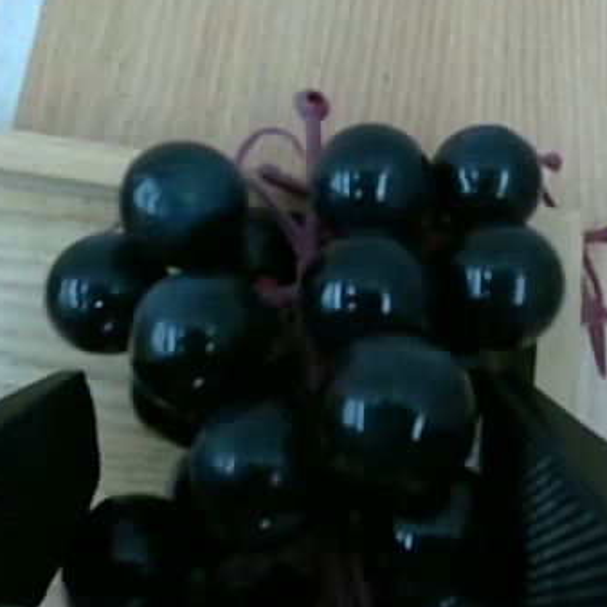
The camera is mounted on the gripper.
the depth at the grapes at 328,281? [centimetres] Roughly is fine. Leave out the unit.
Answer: 10
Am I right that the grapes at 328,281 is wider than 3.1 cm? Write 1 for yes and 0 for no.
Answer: 0
